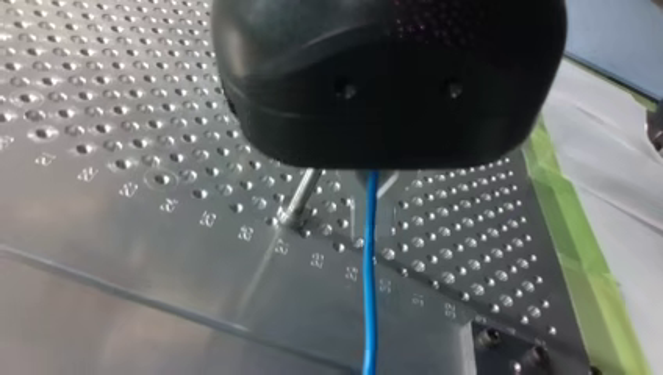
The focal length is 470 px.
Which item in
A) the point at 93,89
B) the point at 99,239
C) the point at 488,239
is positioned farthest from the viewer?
the point at 488,239

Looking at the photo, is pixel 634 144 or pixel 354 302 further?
pixel 634 144

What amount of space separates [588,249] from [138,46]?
363mm

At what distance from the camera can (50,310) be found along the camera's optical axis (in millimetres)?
179

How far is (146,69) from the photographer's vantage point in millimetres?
306

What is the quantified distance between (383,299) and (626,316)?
7.66 inches

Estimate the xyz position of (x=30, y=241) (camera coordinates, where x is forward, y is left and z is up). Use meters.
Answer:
(0.195, 0.125, -0.016)

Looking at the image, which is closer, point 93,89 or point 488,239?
point 93,89

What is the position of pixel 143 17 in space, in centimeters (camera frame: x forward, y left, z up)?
(34.9, 14.2, 13.5)

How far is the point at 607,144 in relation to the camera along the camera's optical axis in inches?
23.55

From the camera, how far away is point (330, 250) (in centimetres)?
25.9

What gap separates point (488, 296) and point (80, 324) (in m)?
0.215

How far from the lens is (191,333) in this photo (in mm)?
195

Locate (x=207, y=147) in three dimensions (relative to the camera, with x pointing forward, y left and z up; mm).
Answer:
(277, 76, 32)

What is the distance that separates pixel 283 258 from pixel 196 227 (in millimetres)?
46

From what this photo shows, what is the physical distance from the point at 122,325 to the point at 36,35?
0.205 m

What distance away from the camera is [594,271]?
0.353m

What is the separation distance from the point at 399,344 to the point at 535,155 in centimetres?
29.9

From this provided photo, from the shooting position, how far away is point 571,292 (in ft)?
1.055

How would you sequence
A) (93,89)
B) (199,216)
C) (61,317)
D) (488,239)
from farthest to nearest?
(488,239) → (93,89) → (199,216) → (61,317)

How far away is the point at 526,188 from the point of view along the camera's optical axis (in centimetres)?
40.2

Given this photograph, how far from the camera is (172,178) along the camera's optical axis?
25.0 centimetres

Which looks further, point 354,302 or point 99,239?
point 354,302
